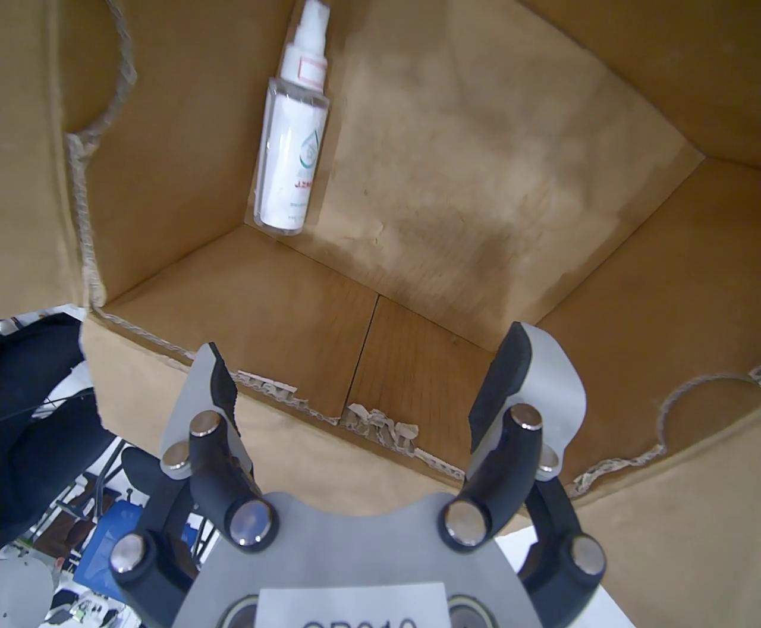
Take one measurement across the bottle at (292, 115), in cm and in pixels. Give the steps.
True size ≈ 4.1 cm
Endpoints: (264, 111), (326, 121)
Size in the image = √((326 − 264)² + (121 − 111)²) = 63 px
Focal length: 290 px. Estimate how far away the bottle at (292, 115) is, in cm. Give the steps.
Depth = focal length × true size ÷ size in the image = 290 × 4.1 ÷ 63 = 18.9 cm
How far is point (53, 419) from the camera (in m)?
0.653
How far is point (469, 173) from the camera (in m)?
0.210
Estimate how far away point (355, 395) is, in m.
0.182
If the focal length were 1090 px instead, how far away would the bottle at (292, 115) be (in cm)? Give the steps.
Depth = focal length × true size ÷ size in the image = 1090 × 4.1 ÷ 63 = 70.9 cm
